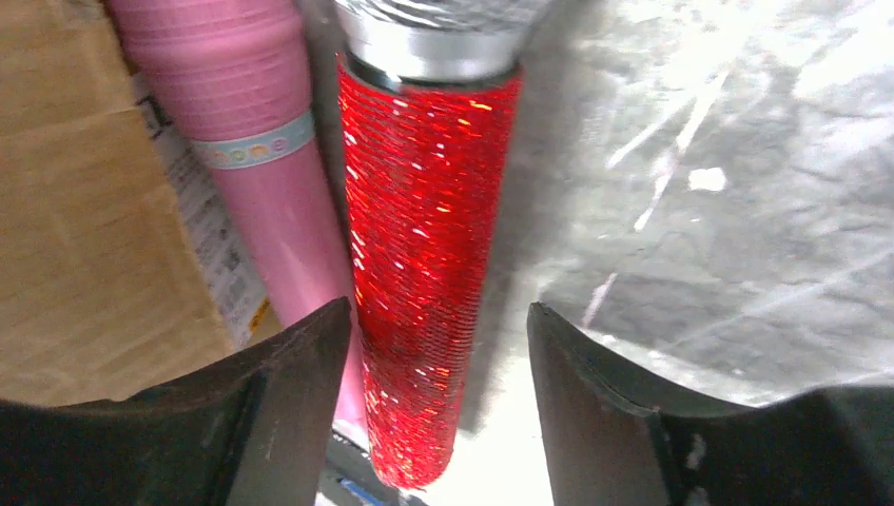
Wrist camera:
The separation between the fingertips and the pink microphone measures 0.09 m.
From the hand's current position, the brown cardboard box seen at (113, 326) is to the left.
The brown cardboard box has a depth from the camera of 0.11 m.
